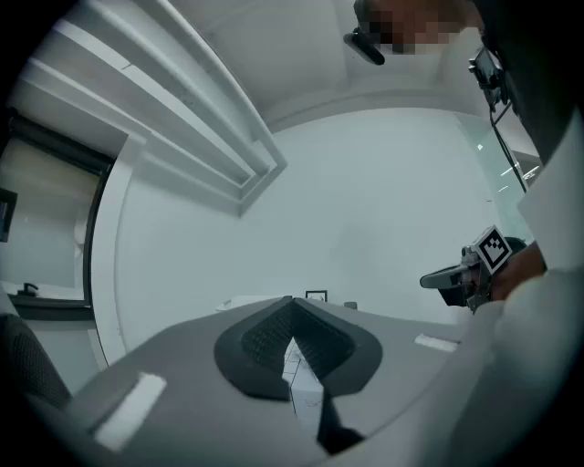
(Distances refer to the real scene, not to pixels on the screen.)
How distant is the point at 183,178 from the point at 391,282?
1589mm

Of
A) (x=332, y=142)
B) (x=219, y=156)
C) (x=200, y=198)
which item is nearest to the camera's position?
(x=200, y=198)

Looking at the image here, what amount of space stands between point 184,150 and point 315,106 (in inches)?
64.21

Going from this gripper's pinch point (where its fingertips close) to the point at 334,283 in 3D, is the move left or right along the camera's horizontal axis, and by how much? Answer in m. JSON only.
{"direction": "right", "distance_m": 0.290}

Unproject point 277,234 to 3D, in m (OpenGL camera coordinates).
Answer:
(-0.120, -0.029, -1.138)

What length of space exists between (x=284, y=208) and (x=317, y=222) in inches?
12.22

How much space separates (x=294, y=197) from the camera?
1148 millimetres

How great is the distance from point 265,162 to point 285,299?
4.842ft

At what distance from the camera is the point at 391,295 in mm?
766

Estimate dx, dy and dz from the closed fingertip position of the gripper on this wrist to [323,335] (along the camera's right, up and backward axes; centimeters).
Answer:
(1.1, -0.9, 3.9)

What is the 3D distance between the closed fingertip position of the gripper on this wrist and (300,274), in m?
0.947

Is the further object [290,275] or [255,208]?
[255,208]

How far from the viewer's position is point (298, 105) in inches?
58.90

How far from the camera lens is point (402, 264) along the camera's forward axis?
0.777m

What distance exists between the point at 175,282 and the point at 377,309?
1.295 meters

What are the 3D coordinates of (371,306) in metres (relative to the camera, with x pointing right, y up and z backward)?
(0.543, -0.518, -0.797)

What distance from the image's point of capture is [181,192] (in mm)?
752

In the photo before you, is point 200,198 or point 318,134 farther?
point 318,134

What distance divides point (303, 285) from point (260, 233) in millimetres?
572

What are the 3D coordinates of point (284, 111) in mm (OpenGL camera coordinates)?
(-112, 1665, -1555)

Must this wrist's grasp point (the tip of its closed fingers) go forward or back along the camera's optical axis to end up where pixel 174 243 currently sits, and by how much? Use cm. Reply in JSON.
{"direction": "forward", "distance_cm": 57.3}

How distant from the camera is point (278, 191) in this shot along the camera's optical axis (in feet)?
3.979

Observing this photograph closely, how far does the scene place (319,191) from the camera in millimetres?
1079

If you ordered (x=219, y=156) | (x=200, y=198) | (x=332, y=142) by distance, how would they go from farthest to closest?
(x=332, y=142) → (x=219, y=156) → (x=200, y=198)

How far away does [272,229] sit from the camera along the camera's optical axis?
1166 mm

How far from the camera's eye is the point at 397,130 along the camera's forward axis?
0.915 meters
